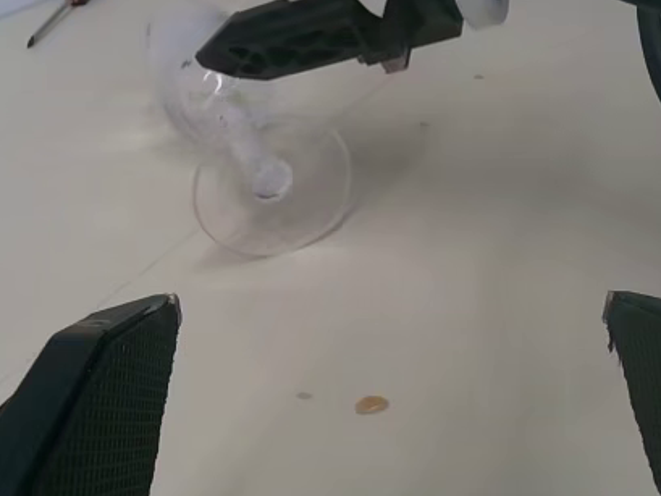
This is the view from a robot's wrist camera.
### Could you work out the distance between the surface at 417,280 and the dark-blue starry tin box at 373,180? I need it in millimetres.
I can't find the dark-blue starry tin box in this picture.

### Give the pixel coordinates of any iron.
I can't tell, because I don't see any iron.

### Nearer to camera: the small brown drop at 374,406, or the surface at 414,209?
The small brown drop at 374,406

